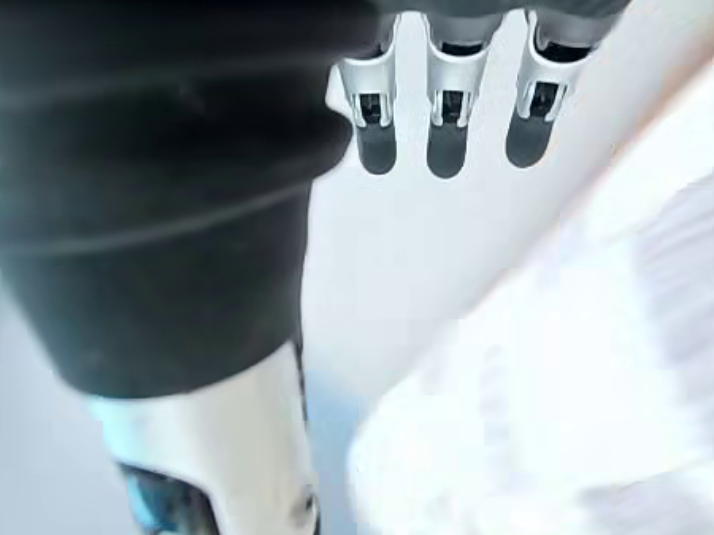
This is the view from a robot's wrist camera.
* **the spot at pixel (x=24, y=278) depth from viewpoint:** 2.5 inches
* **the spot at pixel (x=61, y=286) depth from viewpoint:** 2.5 inches
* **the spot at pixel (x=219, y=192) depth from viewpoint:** 2.3 inches
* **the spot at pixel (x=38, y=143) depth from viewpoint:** 2.1 inches
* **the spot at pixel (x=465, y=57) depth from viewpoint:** 5.5 inches
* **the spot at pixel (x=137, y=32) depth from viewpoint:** 1.9 inches
